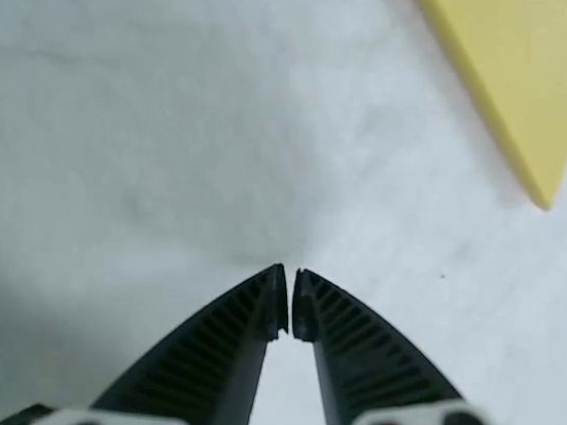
nearer to lens (the spot at pixel (x=420, y=3) / the spot at pixel (x=234, y=276))	spot at pixel (x=420, y=3)
the spot at pixel (x=397, y=69) camera distance (cm)	11.7
the spot at pixel (x=503, y=146) z-depth (cm)	12.2
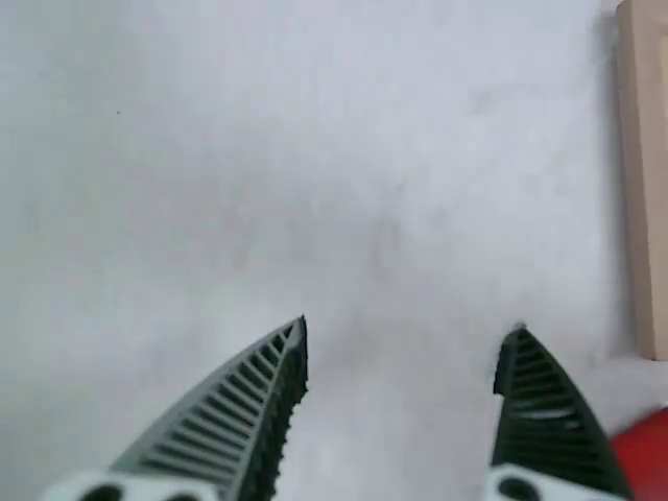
the spot at pixel (x=207, y=18) camera distance (cm)	14.9
the spot at pixel (x=444, y=263) z-depth (cm)	15.5
